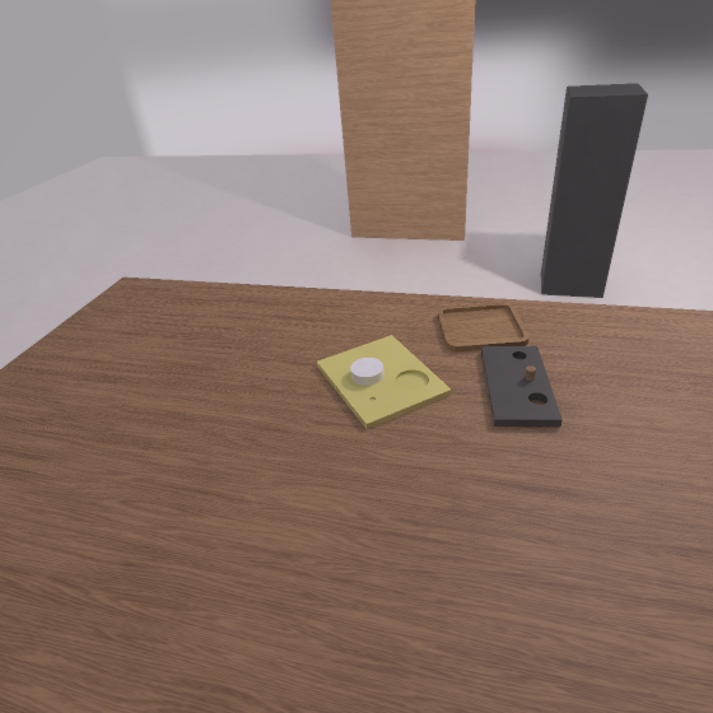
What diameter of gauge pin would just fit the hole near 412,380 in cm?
5 centimeters
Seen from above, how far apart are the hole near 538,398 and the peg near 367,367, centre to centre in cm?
24 centimeters
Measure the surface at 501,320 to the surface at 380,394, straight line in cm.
28 centimeters
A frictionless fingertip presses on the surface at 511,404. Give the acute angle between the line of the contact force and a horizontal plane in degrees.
90°
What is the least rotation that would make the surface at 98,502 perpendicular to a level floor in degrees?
90°
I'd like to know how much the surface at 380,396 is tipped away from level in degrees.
1°
